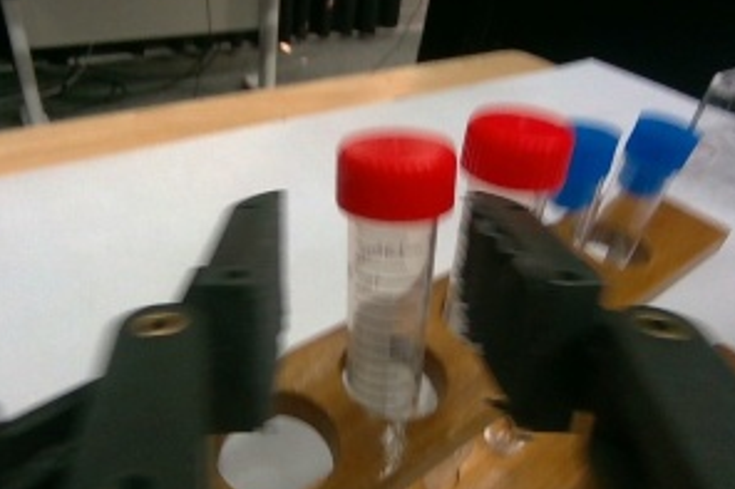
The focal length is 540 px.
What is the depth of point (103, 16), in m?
1.53
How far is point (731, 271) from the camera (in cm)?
30.2
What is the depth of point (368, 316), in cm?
10.3
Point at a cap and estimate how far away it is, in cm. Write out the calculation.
Pixel: (396, 162)
Edge pixels: (338, 174), (455, 174)
Apparent size = 455 - 338 = 117 px
Actual size ≈ 1.9 cm
Depth = focal length × actual size / apparent size = 540 × 1.9 / 117 = 8.8 cm
